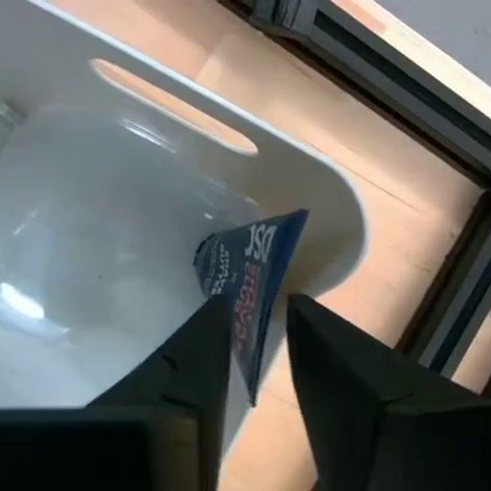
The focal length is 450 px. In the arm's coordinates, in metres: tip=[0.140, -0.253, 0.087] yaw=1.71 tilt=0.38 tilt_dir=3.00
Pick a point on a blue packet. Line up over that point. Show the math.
Blue packet: pixel (244, 254)
Spot straight below the gripper: (266, 317)
Gap right in the image ≈ -0.003 m
Gap up in the image ≈ 0.016 m
Image right, in the arm's axes = (cos(yaw), sin(yaw)) = (cos(1.71), sin(1.71)) = (-0.139, 0.990)
Image up, in the arm's axes = (-sin(yaw), cos(yaw)) = (-0.990, -0.139)
Move = gap right × image right + gap up × image up = -0.003 × (-0.139, 0.990) + 0.016 × (-0.990, -0.139) = (-0.015, -0.005) m
Goal = tip + move = (0.140, -0.253) + (-0.015, -0.005) = (0.125, -0.258) m
Distance to move = √((-0.015)² + (-0.005)²) = 0.016 m
Lined up to begin with (within 0.02 m)? 0.016 < 0.02, so yes
